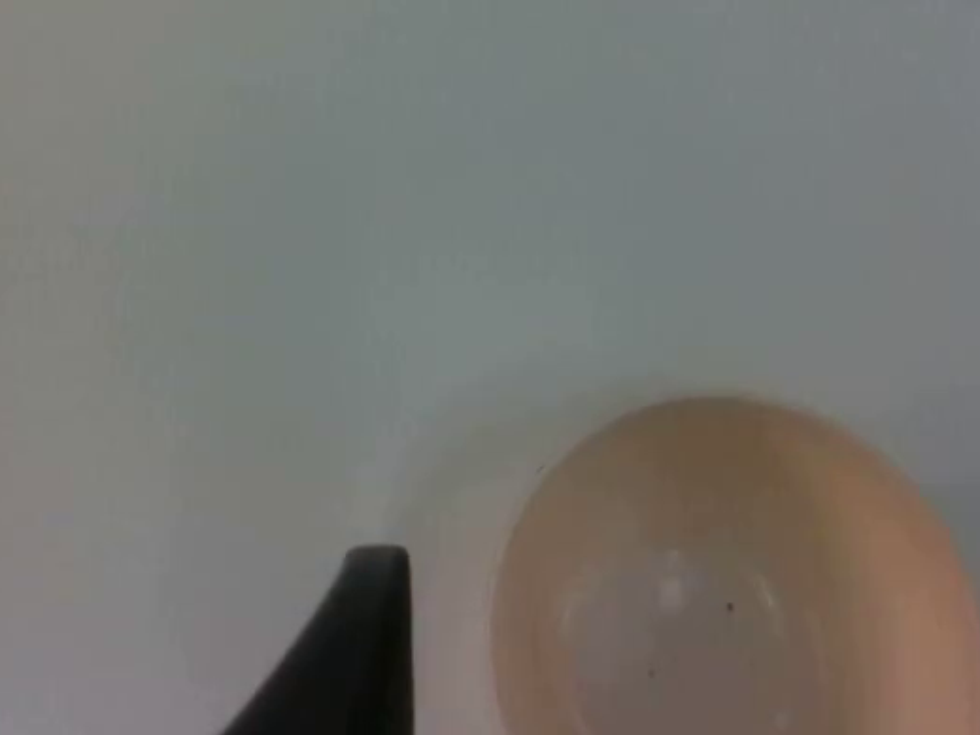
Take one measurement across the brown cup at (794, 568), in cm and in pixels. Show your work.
Physical size ~ 15.2 cm
Opposite edges: (501, 568), (962, 568)
Size in the image = 962 - 501 = 461 px
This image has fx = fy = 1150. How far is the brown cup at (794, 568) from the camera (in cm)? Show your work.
Depth = focal length * physical size / size in the image = 1150 * 15.2 / 461 = 37.9 cm
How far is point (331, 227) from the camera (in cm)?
42.2
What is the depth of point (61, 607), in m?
0.36
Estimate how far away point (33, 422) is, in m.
0.38
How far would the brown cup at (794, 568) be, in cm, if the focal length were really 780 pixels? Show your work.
Depth = focal length * physical size / size in the image = 780 * 15.2 / 461 = 25.7 cm
